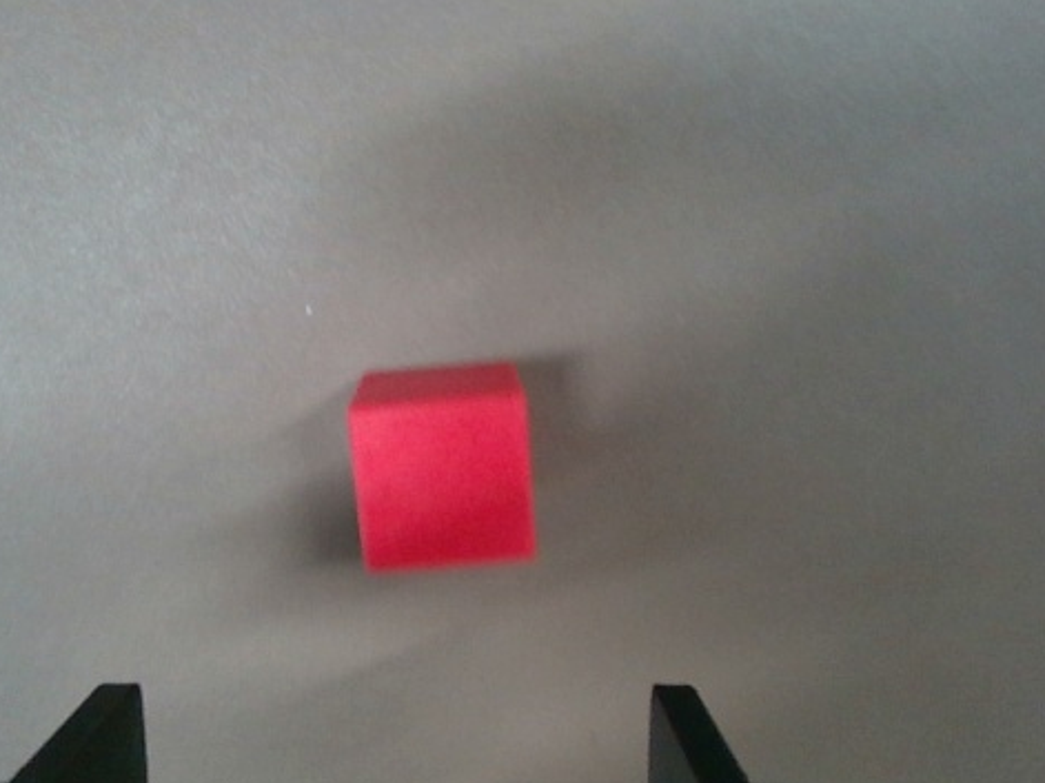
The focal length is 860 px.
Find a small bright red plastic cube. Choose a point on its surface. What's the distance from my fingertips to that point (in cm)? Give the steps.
Where the fingertips would meet: pixel (398, 740), depth ≈ 16.4 cm
Small bright red plastic cube: pixel (438, 438), depth ≈ 16.6 cm
Ahead = object depth - fingertip depth = 16.6 - 16.4 = 0.2 cm
Right of the fingertips ≈ 0.8 cm
Down from the fingertips ≈ -5.8 cm
Total distance = √(ahead² + right² + down²) = √(0.2² + 0.8² + (-5.8)²) = 5.9 cm
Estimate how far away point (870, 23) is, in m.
0.182
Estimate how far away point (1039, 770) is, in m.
0.222
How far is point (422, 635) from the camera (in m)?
0.213
